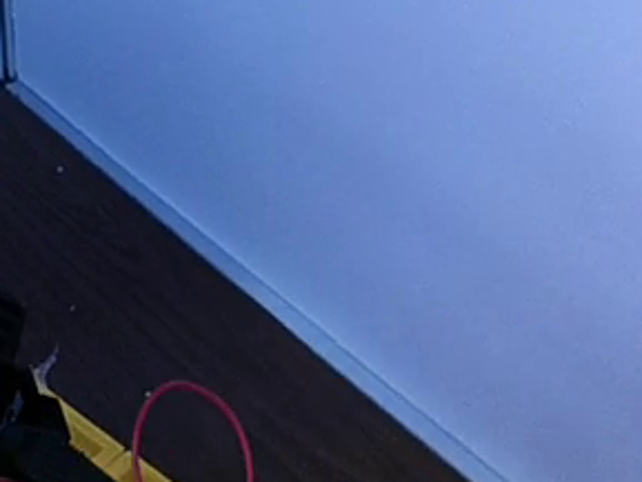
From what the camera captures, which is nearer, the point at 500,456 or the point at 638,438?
the point at 638,438

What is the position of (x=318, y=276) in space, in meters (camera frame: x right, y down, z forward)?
(-0.002, 0.030, 0.642)

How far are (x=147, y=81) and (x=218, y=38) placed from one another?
4.98 inches

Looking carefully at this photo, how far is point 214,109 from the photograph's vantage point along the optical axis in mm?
655

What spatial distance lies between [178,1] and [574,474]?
50.4cm

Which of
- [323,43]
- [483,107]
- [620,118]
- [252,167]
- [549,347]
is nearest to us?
[620,118]

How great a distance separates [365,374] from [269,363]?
0.084 m

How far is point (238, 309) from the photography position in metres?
0.646

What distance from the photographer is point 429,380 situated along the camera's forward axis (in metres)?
0.595

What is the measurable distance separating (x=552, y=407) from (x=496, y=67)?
238 mm

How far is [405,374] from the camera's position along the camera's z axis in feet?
2.007

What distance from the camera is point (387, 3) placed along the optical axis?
48.7 cm

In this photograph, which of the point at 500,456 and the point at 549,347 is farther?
the point at 500,456

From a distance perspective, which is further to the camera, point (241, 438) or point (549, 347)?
point (241, 438)

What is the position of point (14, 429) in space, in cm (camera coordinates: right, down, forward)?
(-9.6, 6.2, 22.2)

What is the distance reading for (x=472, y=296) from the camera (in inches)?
21.03

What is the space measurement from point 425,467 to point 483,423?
5.7cm

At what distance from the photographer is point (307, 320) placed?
0.663 metres

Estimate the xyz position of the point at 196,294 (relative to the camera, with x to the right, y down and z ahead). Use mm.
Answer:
(-108, 47, 652)

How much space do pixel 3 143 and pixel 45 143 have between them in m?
0.048

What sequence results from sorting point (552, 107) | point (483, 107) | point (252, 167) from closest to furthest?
point (552, 107) → point (483, 107) → point (252, 167)

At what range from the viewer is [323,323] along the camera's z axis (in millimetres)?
659

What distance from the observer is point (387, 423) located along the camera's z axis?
1.900 feet
